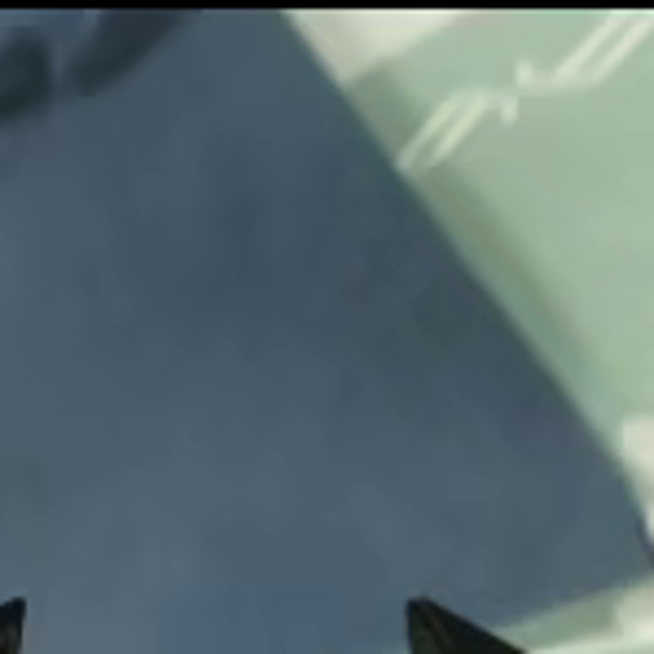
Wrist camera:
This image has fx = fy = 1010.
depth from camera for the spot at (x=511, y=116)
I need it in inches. 8.0
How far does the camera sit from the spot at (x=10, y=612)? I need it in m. 0.177
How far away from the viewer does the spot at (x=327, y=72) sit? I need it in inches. 8.6
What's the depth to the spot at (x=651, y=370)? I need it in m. 0.195
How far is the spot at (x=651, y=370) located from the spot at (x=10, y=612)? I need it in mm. 127
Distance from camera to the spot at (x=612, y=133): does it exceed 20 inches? No.
